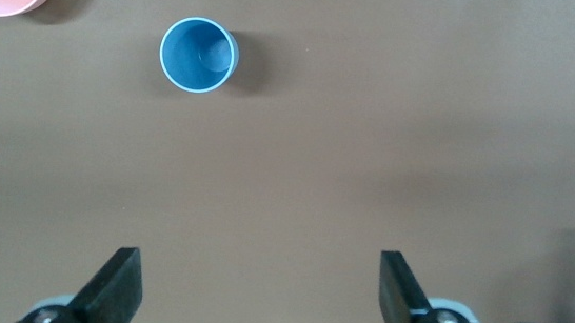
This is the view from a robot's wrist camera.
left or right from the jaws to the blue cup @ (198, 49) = left
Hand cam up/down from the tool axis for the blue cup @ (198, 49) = up
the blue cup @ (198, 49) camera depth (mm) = 525
